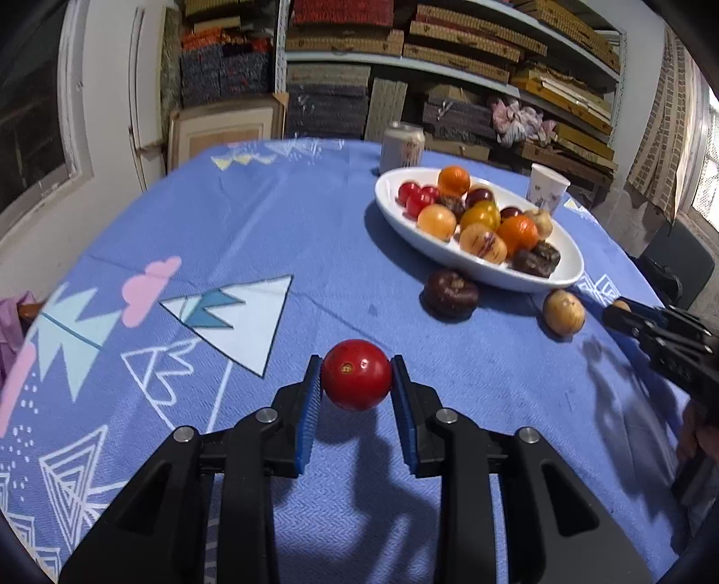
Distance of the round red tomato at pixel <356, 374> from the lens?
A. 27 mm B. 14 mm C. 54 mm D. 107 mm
D.
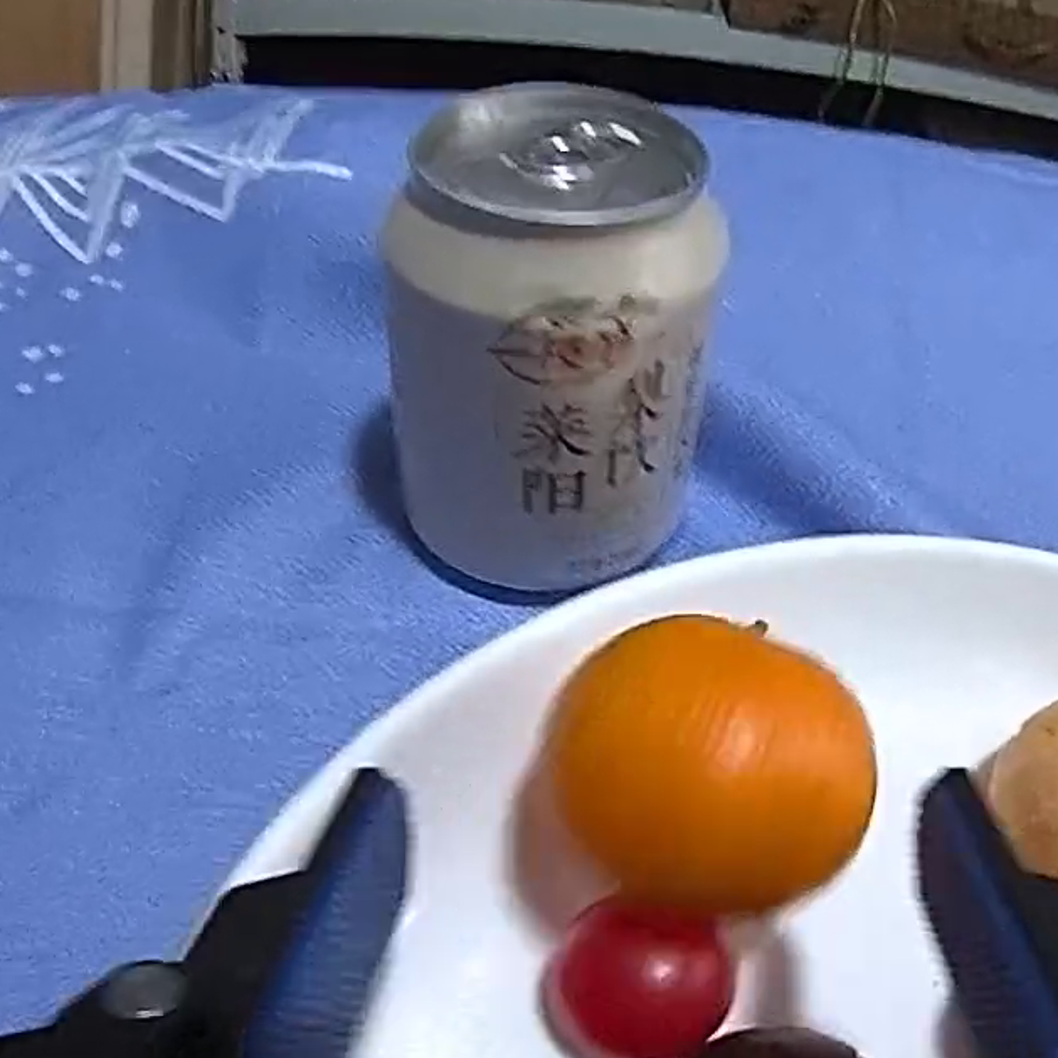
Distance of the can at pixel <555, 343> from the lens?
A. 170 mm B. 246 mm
A.
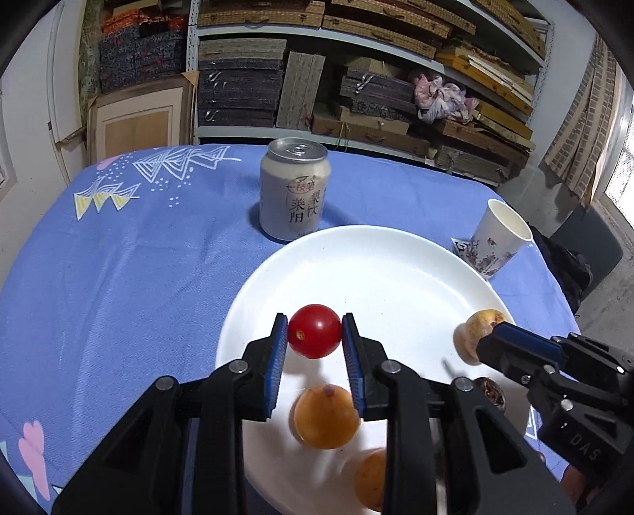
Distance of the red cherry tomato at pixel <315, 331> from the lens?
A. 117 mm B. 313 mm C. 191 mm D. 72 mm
A.
